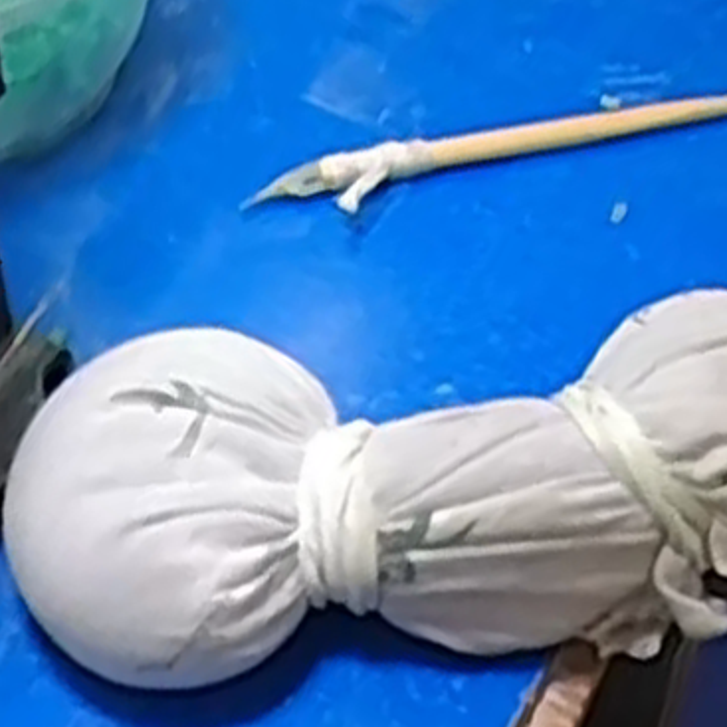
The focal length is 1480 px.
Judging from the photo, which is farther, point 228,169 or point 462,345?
point 228,169

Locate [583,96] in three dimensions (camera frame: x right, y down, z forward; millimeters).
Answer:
(52, -64, 358)

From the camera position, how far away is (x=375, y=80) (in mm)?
363

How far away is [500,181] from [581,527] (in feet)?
0.391

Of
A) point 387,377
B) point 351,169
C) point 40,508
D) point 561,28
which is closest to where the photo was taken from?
point 40,508

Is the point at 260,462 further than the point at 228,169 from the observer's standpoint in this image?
No

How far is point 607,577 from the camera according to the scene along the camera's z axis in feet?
0.804

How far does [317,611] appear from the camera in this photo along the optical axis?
248 mm

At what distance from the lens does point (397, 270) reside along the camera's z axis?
318 mm

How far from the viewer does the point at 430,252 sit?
1.053 ft

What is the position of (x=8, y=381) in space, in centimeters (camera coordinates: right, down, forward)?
(-6.7, 0.4, 27.7)

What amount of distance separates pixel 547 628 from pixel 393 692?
27 millimetres

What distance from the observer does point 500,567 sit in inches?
9.45

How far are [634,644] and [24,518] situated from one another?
0.336ft

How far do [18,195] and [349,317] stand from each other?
0.085 metres

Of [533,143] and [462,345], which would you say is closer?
[462,345]

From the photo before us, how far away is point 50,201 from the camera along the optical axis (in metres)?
0.335

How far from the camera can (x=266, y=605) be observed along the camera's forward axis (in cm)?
23.6

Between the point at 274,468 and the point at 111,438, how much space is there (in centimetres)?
2.7

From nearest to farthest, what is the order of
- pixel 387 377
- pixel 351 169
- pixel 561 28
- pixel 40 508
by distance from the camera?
pixel 40 508 → pixel 387 377 → pixel 351 169 → pixel 561 28

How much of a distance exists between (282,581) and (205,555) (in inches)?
0.57

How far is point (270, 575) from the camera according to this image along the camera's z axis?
0.234 metres

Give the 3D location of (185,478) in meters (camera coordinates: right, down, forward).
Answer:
(-0.028, 0.018, 0.236)
